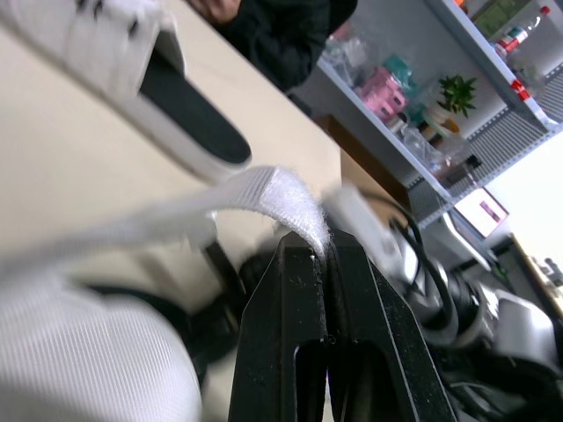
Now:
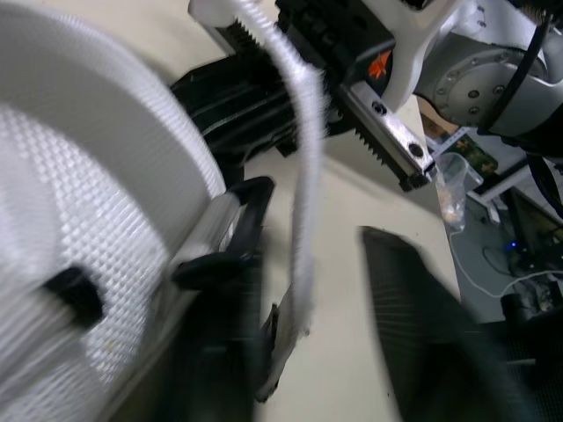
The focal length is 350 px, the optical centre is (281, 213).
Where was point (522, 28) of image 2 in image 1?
[405, 258]
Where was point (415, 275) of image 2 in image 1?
on the gripper
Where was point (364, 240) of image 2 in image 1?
on the gripper
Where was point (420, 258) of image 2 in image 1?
on the gripper
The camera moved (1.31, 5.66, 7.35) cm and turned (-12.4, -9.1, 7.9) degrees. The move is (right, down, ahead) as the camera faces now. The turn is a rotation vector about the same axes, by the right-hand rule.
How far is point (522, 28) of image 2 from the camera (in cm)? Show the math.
Same point in image 1: (405, 258)
Lens distortion: too large to triangulate
Depth: about 17.4 cm
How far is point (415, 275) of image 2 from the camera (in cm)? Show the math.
Same point in image 1: it moves with the camera, so can't triangulate
Depth: about 7.3 cm
